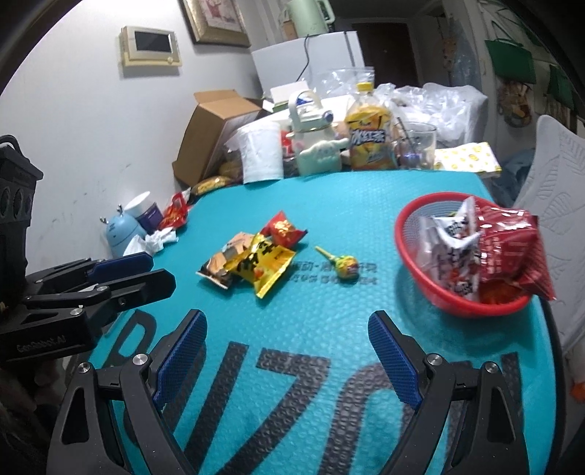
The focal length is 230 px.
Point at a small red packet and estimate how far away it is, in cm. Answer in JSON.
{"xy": [285, 235], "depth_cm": 30.5}
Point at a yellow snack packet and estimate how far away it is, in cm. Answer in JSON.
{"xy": [263, 262], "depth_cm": 26.7}
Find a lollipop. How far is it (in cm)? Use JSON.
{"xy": [346, 264], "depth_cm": 24.2}
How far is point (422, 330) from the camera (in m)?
0.18
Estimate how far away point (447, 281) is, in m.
0.16
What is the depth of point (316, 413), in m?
0.15
